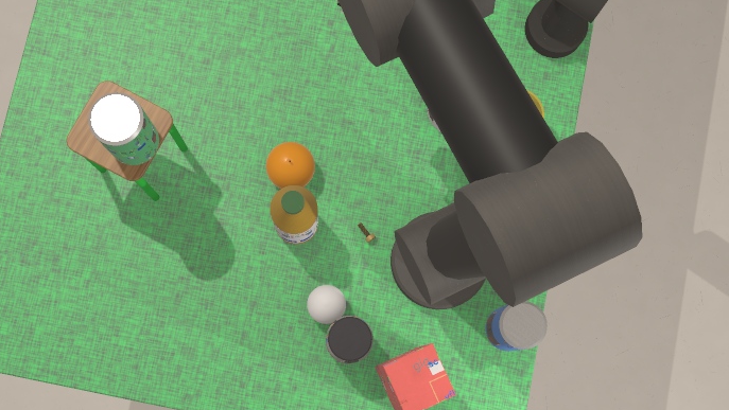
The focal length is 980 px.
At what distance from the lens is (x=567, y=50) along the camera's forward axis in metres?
1.49

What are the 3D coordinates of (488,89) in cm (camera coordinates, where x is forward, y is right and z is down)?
(83.1, 10.5, -9.8)

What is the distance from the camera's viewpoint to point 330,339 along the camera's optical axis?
4.365ft

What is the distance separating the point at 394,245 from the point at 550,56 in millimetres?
386

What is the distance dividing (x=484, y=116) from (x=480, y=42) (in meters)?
0.07

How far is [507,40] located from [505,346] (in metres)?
0.48

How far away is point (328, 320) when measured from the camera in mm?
1395

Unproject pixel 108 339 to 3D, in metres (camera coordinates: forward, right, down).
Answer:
(1.419, -0.373, 0.197)

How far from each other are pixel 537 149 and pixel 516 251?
0.309 ft

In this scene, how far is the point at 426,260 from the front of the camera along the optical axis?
1246mm

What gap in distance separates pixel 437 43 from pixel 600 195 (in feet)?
0.64

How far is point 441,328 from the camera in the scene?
1443 mm

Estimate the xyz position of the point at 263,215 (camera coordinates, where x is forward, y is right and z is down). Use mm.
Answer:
(1460, -151, 16)

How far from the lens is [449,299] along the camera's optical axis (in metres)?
1.42

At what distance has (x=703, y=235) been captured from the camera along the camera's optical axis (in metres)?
2.29

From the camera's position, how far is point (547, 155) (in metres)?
0.81

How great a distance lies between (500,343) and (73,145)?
64.4cm

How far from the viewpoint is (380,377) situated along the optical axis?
4.607 feet
